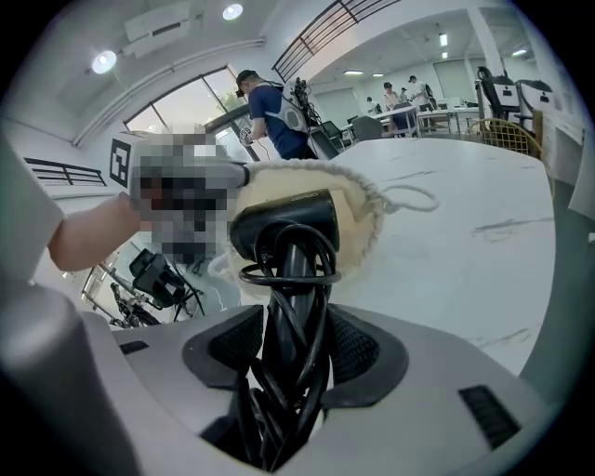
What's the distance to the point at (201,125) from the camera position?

293.4cm

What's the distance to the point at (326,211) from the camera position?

11.3cm

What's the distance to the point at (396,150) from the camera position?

35.2cm

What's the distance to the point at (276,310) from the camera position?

9.0cm

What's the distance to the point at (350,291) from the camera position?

15.8cm

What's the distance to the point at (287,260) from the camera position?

10.6cm

